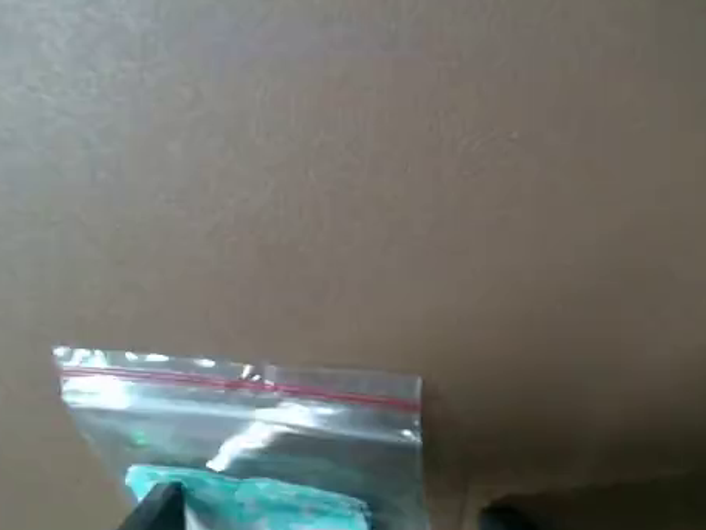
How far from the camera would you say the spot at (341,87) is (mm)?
93
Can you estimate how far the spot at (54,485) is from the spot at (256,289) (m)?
0.110
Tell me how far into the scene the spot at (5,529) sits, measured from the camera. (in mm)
201
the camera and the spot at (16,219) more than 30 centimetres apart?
nope
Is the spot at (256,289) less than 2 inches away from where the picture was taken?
nope
